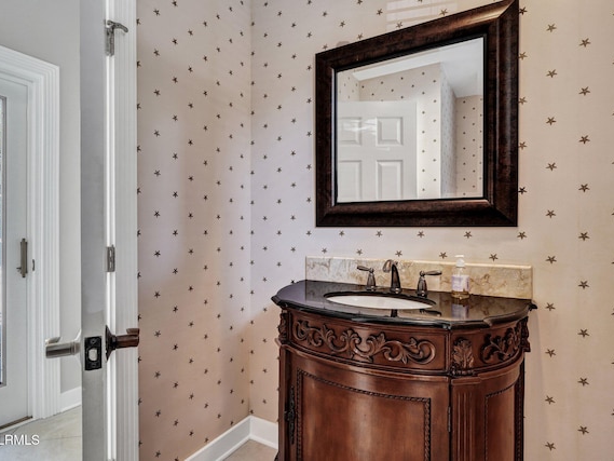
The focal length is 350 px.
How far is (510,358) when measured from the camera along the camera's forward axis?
114 centimetres

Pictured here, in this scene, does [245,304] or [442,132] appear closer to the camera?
[442,132]

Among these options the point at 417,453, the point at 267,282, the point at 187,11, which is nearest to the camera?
the point at 417,453

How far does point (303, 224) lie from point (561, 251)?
1.11 m

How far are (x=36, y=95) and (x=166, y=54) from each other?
0.56 metres

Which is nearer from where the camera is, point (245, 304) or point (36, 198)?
point (36, 198)

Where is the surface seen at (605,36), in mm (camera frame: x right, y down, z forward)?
(1039, -676, 1240)

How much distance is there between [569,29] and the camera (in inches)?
50.8

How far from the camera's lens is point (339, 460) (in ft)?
3.87

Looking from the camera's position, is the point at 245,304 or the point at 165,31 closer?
the point at 165,31

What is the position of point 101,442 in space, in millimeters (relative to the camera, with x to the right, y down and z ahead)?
(-371, 382, 622)

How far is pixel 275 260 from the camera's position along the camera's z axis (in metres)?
1.95

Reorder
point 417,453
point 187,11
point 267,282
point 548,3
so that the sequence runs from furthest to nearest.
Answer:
point 267,282, point 187,11, point 548,3, point 417,453

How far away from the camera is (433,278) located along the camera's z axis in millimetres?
1508

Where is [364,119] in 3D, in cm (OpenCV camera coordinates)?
(28, -54, 170)

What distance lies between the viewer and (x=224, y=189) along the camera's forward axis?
1.84 m

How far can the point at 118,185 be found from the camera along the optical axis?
1.33 m

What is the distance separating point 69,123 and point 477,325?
1.41 meters

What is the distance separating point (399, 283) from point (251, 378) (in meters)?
1.08

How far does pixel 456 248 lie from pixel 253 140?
1.23 meters

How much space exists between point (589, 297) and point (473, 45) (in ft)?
3.48

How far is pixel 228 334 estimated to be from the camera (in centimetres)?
188

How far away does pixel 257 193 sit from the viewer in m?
2.00
